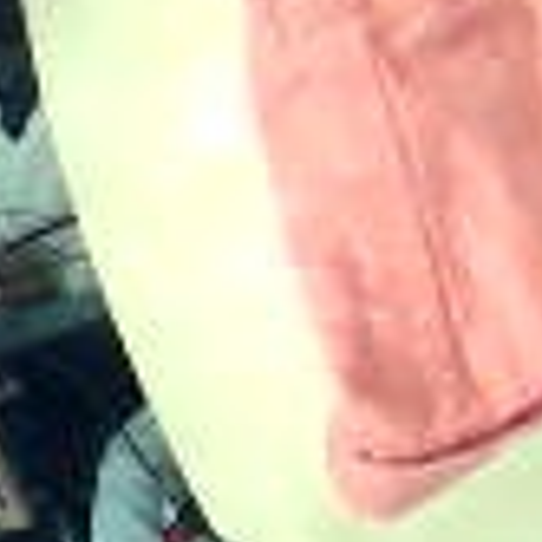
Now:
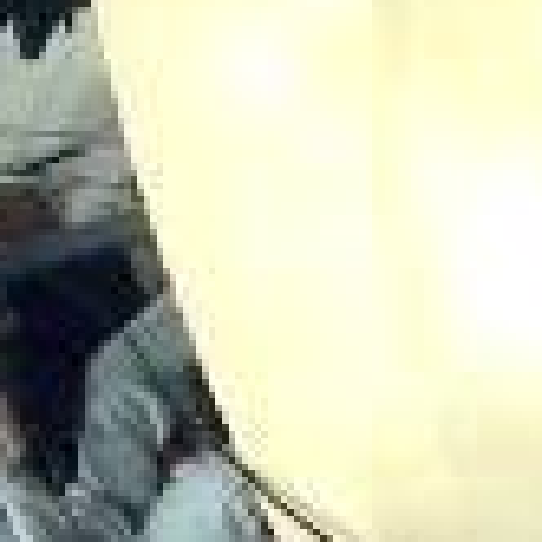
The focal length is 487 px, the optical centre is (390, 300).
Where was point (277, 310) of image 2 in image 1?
[222, 407]
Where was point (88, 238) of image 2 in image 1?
[87, 308]
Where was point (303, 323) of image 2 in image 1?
[243, 420]
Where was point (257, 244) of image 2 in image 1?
[199, 351]
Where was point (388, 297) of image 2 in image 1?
[305, 401]
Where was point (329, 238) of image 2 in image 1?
[253, 349]
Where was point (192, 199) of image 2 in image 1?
[145, 308]
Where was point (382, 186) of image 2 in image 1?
[288, 307]
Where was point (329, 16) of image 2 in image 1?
[231, 156]
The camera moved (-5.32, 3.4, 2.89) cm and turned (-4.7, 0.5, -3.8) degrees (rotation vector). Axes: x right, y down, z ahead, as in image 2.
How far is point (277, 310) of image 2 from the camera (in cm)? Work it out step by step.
Same point in image 1: (222, 407)
Lens distortion: too large to triangulate
Estimated depth ≈ 30.0 cm
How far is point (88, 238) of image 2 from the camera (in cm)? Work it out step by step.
Same point in image 1: (87, 308)
Lens distortion: too large to triangulate
Estimated depth ≈ 100.8 cm
